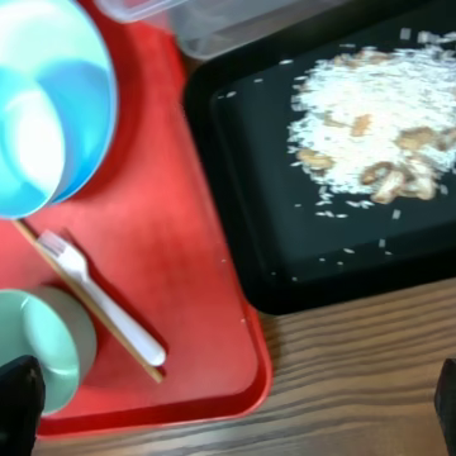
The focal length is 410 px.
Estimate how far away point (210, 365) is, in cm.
36.5
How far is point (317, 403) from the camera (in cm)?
34.8
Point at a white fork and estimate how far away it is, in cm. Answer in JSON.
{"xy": [70, 259], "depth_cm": 37.6}
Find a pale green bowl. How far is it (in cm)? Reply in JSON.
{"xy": [33, 322], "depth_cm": 40.5}
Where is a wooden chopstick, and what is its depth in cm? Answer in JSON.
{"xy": [24, 229], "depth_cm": 38.3}
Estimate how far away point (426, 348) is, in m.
0.317
